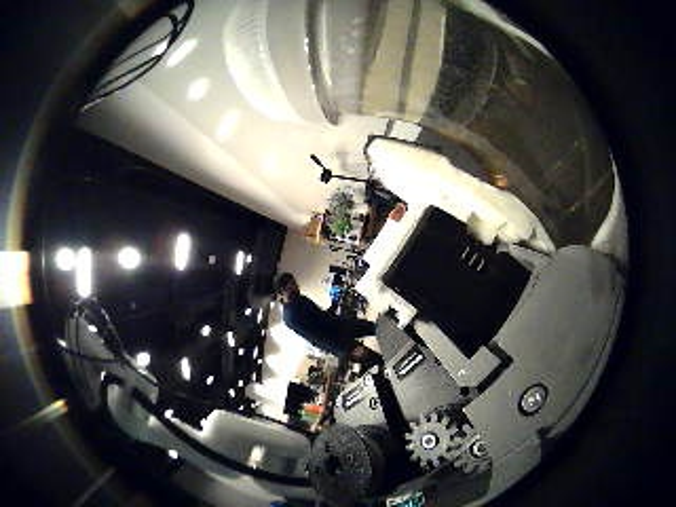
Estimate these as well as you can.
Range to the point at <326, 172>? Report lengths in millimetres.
Looks like 1099 millimetres.

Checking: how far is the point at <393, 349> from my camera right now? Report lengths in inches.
About 15.7 inches.

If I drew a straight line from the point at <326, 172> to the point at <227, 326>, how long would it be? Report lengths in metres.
Around 4.649 metres, point to point.

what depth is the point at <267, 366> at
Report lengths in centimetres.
Around 543.1 centimetres.

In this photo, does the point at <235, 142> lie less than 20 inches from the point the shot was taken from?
No

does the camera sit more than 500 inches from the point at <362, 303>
No

